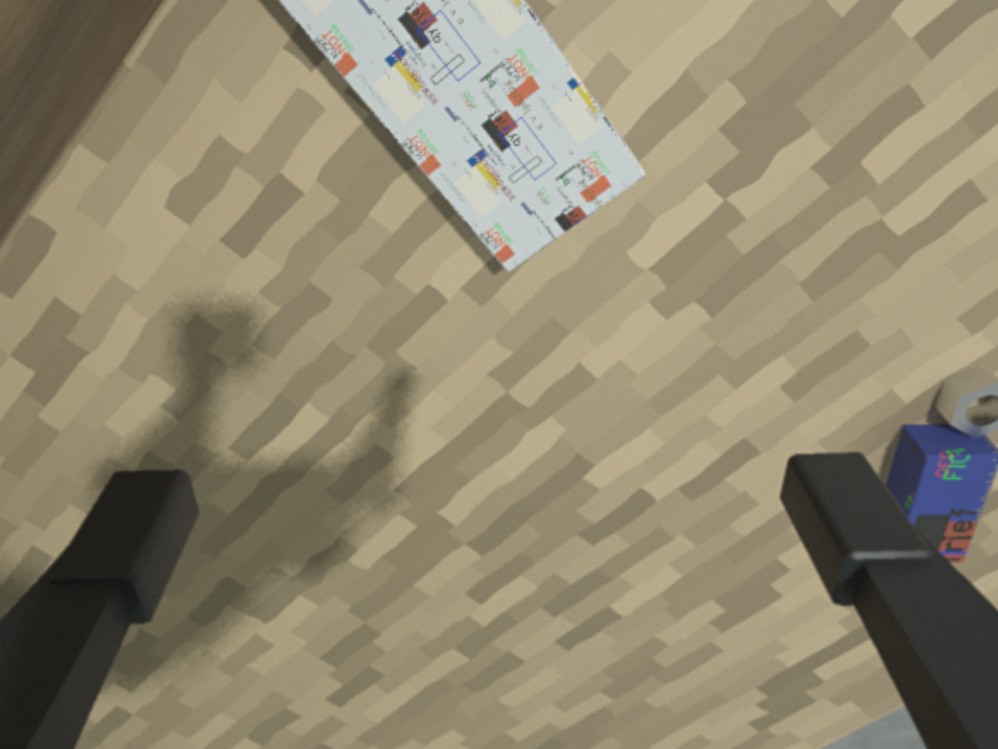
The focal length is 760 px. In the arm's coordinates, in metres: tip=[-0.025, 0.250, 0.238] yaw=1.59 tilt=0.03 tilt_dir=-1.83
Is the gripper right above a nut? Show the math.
Nut: pixel (981, 413)
Where the gripper would land: (497, 93)
Offset right in the image: about 0.269 m
Offset up in the image: about -0.183 m
Image right, in the arm's axes = (cos(yaw), sin(yaw)) = (cos(1.59), sin(1.59)) = (-0.019, 1.000)
Image up, in the arm's axes = (-sin(yaw), cos(yaw)) = (-1.000, -0.019)
Move = offset right * image right + offset up * image up = 0.269 * (-0.019, 1.000) + (-0.183) * (-1.000, -0.019) = (0.178, 0.272) m
Goal = tip + move = (-0.025, 0.250) + (0.178, 0.272) = (0.153, 0.522) m
Length of the move = sqrt(0.178^2 + 0.272^2) = 0.325 m
Lined up (within 0.02 m)? 0.325 >= 0.02, so no
